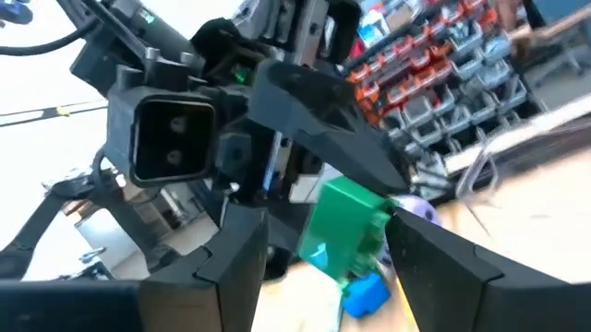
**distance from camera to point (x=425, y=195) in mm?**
528mm or so.

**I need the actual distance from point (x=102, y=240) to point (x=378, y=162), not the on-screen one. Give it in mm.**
It comes to 5815mm.

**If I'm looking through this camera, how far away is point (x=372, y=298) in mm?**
Its depth is about 375mm.

